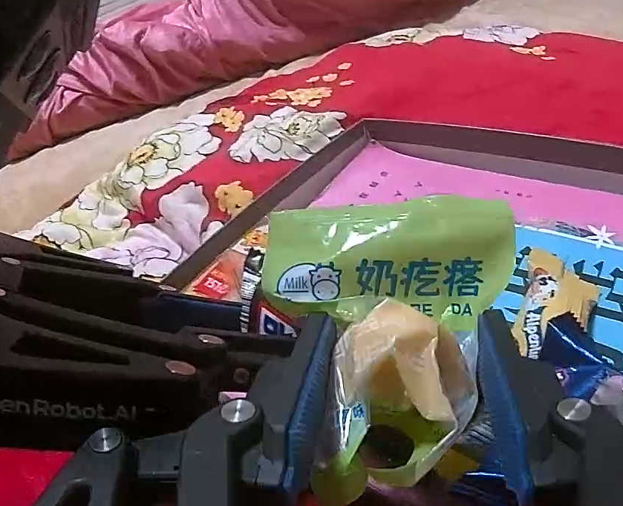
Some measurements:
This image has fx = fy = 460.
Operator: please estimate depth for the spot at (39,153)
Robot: From the lens, the spot at (39,153) is about 28.2 inches away.
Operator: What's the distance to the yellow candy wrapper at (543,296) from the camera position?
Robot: The yellow candy wrapper at (543,296) is at a depth of 6.5 inches.
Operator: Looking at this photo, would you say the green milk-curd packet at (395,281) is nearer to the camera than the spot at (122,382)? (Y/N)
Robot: N
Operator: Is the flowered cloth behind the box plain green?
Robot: No, the flowered cloth is mainly red with white, yellow and pale purple flowers.
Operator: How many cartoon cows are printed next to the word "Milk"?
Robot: Just one.
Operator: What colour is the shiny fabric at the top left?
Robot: The shiny fabric is pink.
